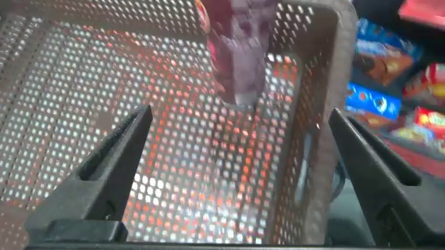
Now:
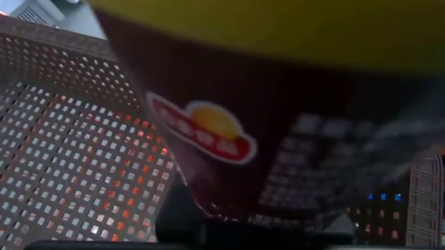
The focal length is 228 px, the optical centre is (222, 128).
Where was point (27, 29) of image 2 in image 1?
out of view
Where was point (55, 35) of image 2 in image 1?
out of view
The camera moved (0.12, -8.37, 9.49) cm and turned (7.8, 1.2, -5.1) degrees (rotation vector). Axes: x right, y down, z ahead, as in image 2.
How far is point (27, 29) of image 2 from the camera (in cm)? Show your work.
In image 1: out of view, so can't triangulate
Estimated depth ≈ 21.5 cm
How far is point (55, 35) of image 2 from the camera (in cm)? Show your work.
In image 1: out of view, so can't triangulate
Estimated depth ≈ 21.0 cm
